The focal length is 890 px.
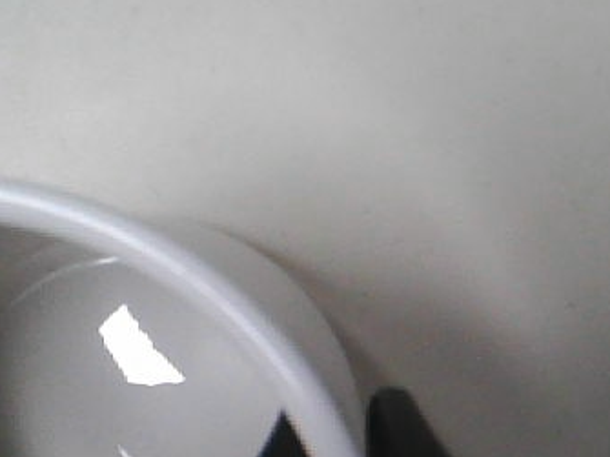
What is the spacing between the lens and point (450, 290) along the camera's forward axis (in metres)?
0.182

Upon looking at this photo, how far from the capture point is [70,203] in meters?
0.090

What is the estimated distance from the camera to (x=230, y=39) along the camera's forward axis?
185mm

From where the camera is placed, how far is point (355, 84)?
18.4 cm

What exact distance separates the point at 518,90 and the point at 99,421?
0.107 meters

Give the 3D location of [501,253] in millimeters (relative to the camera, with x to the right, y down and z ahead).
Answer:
(40, 5, 181)

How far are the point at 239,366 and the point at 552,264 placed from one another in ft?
0.218

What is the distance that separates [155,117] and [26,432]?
67 mm

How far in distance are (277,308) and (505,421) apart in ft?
0.170

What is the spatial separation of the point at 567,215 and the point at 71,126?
4.04 inches

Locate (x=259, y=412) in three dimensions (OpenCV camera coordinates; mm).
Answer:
(-9, 36, 177)

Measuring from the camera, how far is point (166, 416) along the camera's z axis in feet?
0.584

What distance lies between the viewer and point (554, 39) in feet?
0.597

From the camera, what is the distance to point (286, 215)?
183mm

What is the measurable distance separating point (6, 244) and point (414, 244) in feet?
0.255

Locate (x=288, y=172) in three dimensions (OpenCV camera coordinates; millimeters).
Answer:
(-3, -12, 184)

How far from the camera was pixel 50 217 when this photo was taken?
0.090m

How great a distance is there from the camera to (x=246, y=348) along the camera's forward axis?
9.0 centimetres
